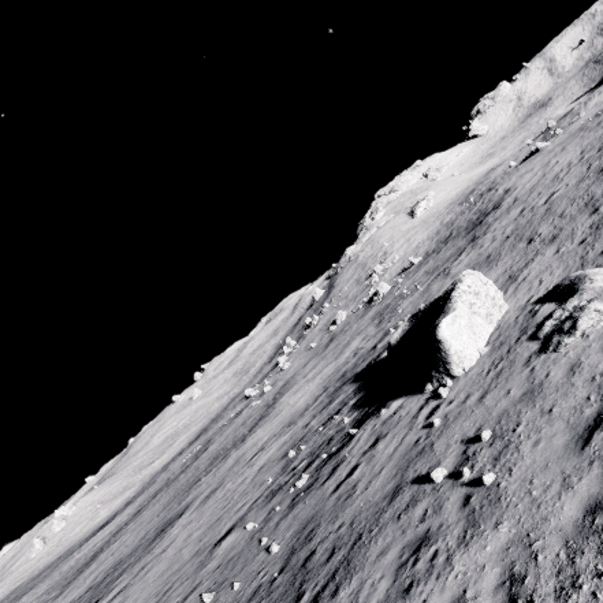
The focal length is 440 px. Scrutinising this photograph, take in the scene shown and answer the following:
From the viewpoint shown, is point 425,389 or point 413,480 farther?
point 425,389

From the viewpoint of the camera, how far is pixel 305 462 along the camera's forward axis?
63.0 feet

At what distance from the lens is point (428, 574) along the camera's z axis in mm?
7560

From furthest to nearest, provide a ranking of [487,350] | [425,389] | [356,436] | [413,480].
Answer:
[356,436]
[425,389]
[487,350]
[413,480]

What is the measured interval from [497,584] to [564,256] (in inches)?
571

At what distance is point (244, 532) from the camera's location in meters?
17.3

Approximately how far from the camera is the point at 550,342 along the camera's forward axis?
435 inches

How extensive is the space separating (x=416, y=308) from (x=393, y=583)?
25089mm

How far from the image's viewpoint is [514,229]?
1116 inches

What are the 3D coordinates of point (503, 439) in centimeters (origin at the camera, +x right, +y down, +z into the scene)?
(448, 305, 917)

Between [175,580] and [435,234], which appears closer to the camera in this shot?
[175,580]

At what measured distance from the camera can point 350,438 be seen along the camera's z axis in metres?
17.5

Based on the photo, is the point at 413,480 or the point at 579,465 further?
the point at 413,480

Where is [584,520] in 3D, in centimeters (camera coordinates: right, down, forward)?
(417, 322, 598)

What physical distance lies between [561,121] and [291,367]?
5811 cm

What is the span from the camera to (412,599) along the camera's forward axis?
291 inches

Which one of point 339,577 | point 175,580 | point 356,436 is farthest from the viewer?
point 175,580

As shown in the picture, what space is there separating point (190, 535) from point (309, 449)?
8.28m

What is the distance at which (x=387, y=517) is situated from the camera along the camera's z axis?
10200mm

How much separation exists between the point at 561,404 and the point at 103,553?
43.3 metres

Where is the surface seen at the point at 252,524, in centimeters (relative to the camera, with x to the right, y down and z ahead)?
(-177, 852, 1711)

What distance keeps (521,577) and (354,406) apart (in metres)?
15.2

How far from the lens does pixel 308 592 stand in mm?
10143
